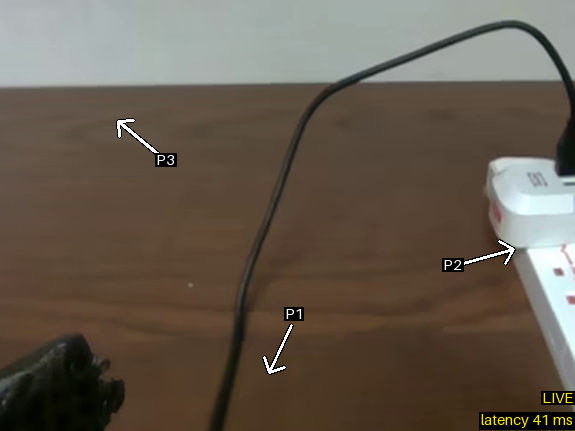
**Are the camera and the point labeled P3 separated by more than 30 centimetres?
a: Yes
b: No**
a

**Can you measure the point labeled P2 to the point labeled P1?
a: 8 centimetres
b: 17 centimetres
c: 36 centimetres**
b

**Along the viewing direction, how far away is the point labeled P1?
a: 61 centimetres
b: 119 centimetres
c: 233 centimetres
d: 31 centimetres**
d

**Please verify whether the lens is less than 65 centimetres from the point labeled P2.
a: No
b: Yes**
b

